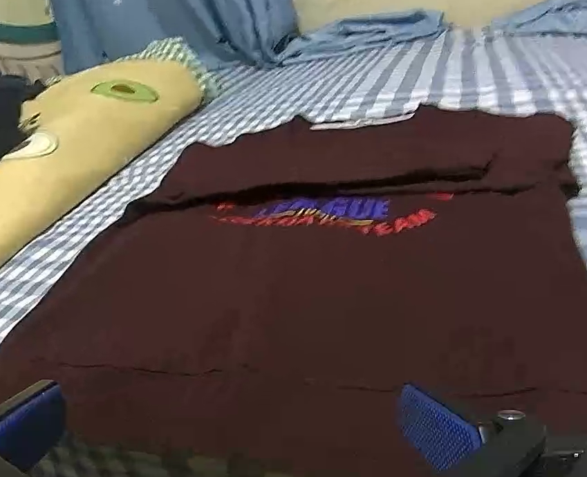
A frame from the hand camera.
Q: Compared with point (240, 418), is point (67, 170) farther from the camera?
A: yes
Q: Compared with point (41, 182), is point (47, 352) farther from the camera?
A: no
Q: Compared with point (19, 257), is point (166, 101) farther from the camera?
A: yes
